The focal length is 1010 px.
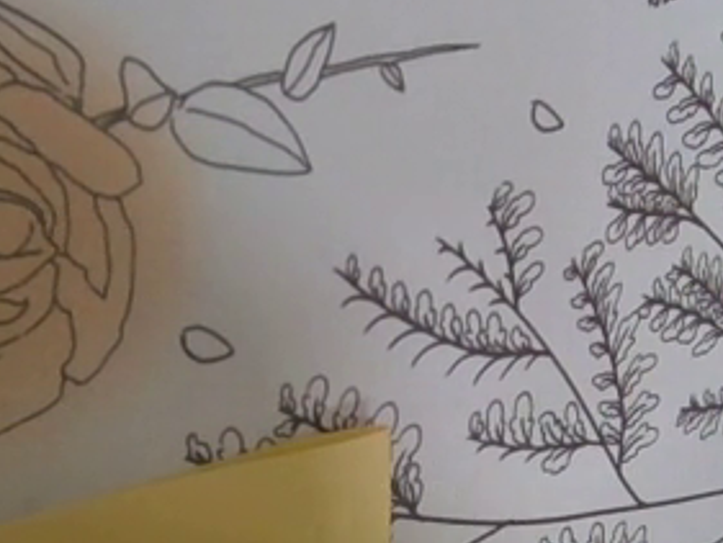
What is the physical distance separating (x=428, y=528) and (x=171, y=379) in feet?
0.106

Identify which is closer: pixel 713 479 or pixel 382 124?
pixel 382 124

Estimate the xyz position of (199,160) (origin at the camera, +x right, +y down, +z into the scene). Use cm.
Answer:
(-1.2, -0.8, 7.4)

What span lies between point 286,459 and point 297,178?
0.023m

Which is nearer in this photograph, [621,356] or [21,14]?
[21,14]

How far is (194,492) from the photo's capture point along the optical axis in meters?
0.078

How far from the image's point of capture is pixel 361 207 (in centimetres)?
8.3

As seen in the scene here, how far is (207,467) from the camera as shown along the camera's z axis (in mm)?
79

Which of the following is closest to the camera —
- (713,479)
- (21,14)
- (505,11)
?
(21,14)

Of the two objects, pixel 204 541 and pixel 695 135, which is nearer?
pixel 204 541

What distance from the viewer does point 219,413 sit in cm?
7.8

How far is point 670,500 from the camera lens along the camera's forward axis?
0.115m

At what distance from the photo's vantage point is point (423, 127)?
0.278 feet

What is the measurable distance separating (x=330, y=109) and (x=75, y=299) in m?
0.025

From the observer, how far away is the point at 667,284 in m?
0.107

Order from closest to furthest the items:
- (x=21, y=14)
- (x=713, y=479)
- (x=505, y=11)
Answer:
(x=21, y=14), (x=505, y=11), (x=713, y=479)

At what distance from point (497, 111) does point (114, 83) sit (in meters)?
0.035

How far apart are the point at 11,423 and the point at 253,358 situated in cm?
2.0

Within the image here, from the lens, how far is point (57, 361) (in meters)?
0.070

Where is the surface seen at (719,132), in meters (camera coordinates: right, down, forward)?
(0.037, -0.014, 0.107)

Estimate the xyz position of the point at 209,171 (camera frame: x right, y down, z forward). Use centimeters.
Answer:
(-1.1, -0.7, 7.4)

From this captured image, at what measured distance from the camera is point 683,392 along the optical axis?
11.2 centimetres
